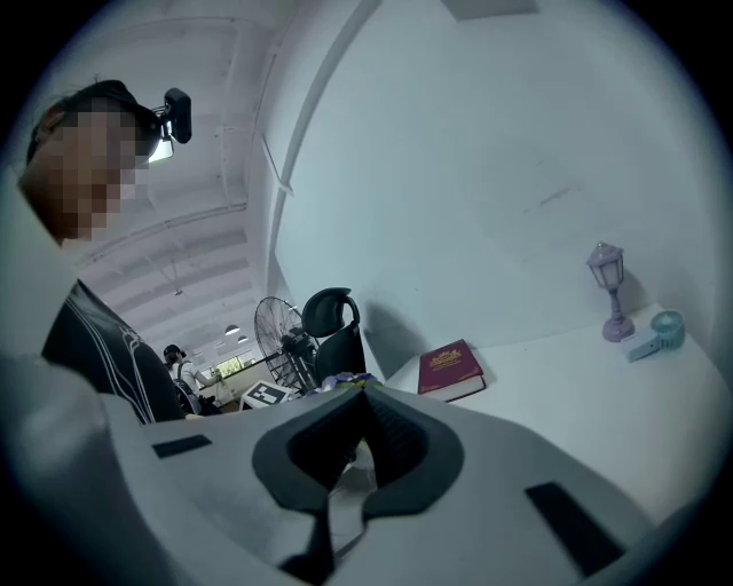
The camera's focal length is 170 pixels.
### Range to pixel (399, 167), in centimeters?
47.4 centimeters

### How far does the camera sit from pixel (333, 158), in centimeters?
66.5 centimeters

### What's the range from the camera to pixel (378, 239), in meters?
0.642 meters

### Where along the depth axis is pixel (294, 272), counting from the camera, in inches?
58.4 inches

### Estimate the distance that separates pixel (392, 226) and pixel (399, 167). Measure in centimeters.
19.5 centimeters

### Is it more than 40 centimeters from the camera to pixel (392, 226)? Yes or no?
yes

